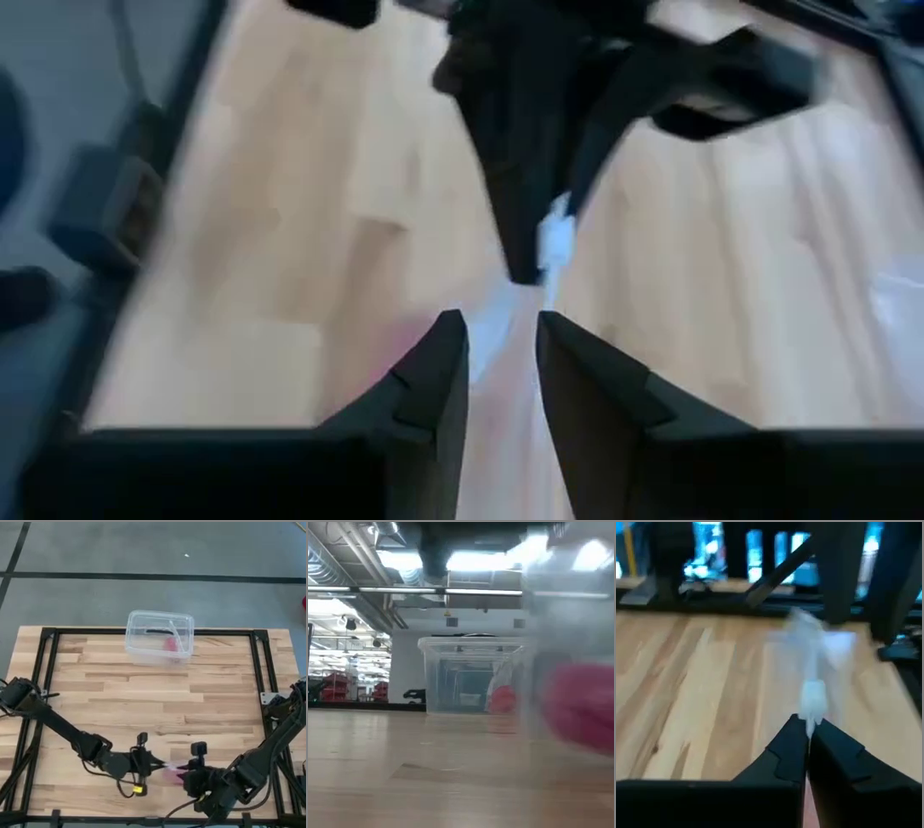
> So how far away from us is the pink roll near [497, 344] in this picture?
roughly 29.6 cm
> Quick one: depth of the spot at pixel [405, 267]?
roughly 29.6 cm
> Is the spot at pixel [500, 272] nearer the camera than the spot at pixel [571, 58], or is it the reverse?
the spot at pixel [571, 58]
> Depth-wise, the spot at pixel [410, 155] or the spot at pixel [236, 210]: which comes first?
the spot at pixel [236, 210]
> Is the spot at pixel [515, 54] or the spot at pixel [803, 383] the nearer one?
the spot at pixel [515, 54]
